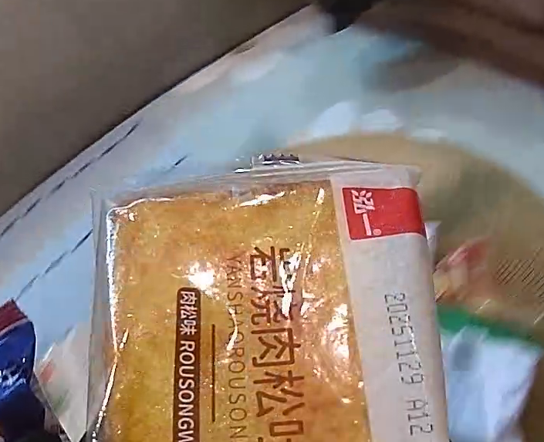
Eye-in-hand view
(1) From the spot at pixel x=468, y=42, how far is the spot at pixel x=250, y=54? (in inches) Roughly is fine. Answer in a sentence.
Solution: The distance of the spot at pixel x=468, y=42 from the spot at pixel x=250, y=54 is about 11 in.
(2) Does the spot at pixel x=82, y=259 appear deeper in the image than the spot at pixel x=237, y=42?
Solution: Nope
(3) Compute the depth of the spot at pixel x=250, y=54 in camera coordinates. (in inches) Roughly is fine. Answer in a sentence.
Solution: The depth of the spot at pixel x=250, y=54 is 24 in.
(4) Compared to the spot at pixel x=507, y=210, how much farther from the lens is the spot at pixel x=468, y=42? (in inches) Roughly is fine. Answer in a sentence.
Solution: The difference in camera distance, the spot at pixel x=468, y=42 minus the spot at pixel x=507, y=210, is 8 in.
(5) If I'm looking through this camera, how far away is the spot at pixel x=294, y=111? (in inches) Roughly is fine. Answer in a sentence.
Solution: The image puts the spot at pixel x=294, y=111 at a depth of 19 in.
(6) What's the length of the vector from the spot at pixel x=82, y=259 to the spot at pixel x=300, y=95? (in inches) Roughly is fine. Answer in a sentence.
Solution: From the spot at pixel x=82, y=259 to the spot at pixel x=300, y=95 it is 11 in.
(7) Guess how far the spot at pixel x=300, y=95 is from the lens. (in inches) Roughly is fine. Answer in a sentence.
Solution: Judging by eye, the spot at pixel x=300, y=95 is 20 in from the camera.
